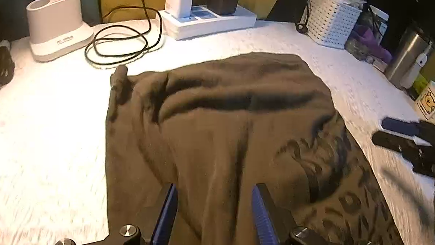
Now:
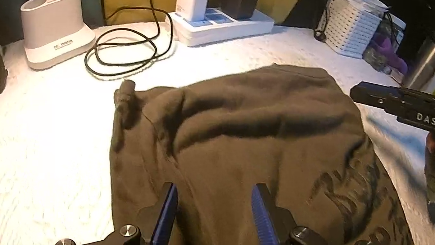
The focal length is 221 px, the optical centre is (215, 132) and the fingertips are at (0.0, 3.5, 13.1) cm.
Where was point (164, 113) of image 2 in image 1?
[150, 89]
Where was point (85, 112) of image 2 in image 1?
[85, 94]
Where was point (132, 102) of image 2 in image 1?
[125, 83]
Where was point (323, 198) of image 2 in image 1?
[289, 160]
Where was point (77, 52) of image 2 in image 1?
[77, 46]
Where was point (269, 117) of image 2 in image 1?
[241, 93]
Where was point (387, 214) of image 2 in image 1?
[357, 181]
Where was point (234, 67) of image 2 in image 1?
[215, 56]
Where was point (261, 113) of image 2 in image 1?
[235, 90]
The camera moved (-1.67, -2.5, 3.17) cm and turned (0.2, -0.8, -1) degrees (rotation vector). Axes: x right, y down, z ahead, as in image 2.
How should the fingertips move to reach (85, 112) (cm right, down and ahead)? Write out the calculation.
Same point in image 1: (85, 94)
Lens distortion: too large to triangulate
Depth: about 18.2 cm
Right of the camera: about -12.2 cm
Down from the camera: about -1.9 cm
Offset = (right, down, depth) - fingertips = (-12.2, -1.9, 18.2) - (0.0, 3.5, 13.1) = (-12.2, -5.4, 5.1) cm
Between the fingers? no
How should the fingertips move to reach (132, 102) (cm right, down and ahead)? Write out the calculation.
Same point in image 1: (125, 83)
Lens distortion: too large to triangulate
Depth: about 16.9 cm
Right of the camera: about -6.7 cm
Down from the camera: about -2.5 cm
Offset = (right, down, depth) - fingertips = (-6.7, -2.5, 16.9) - (0.0, 3.5, 13.1) = (-6.7, -6.0, 3.8) cm
Between the fingers? no
